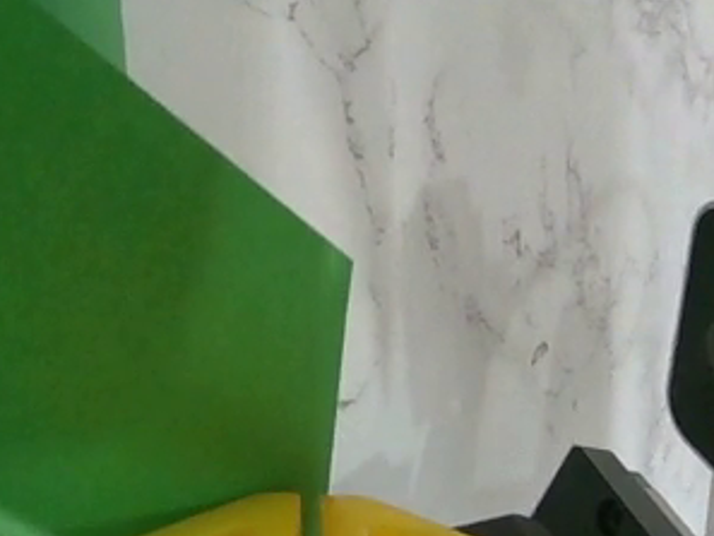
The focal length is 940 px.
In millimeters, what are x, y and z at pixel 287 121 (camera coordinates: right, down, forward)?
(-11, -24, 151)

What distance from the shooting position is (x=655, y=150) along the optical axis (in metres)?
0.391

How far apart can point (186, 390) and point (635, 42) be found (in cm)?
29.8

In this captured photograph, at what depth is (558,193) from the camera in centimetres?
28.3

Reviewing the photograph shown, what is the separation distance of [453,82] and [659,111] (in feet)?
0.705

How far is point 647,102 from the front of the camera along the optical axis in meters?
0.374

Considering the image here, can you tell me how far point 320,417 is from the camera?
0.335 ft

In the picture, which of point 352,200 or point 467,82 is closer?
point 352,200

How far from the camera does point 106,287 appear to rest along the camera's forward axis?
3.44 inches

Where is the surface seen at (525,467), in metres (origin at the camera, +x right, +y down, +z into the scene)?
(0.049, 0.058, 0.279)

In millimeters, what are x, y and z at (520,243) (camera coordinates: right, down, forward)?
(44, -7, 256)

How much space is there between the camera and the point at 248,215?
0.093m

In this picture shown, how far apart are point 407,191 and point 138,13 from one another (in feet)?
0.277

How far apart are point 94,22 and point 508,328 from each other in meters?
0.166

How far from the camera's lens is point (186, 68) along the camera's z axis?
12.7cm

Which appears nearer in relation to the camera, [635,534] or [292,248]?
[292,248]

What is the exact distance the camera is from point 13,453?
0.290 feet

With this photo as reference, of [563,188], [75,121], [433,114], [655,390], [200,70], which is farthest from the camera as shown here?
[655,390]

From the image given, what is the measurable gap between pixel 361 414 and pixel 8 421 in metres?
0.103

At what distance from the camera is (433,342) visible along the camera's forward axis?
211 mm

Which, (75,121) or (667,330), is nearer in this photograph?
(75,121)

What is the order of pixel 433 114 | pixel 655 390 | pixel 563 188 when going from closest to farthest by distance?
pixel 433 114 < pixel 563 188 < pixel 655 390
